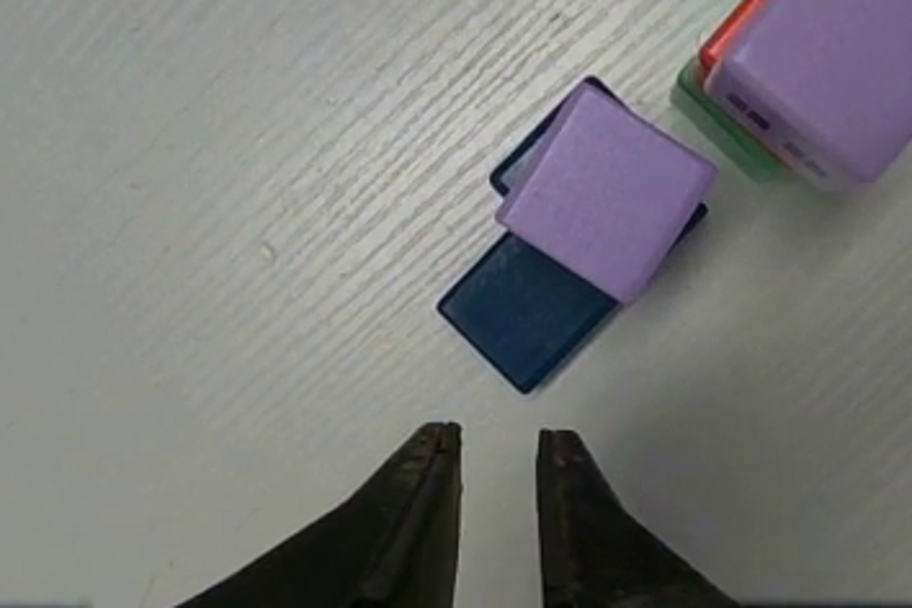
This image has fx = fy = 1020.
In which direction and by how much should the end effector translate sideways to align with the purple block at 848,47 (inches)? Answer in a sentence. Laterally, the purple block at 848,47 lies away from the gripper tips by 2.0 inches to the right.
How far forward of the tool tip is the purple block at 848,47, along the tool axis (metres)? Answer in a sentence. Moving straight along its axis, the tool tip reaches the level of the purple block at 848,47 after 0.045 metres.
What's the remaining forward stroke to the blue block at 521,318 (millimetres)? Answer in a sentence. The approach depth from the fingertips to the blue block at 521,318 is about 68 millimetres.
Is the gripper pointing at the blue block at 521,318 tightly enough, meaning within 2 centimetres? No
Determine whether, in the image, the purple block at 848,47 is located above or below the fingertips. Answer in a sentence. The purple block at 848,47 appears above the fingertips in the image.
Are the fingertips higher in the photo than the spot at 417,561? Yes.
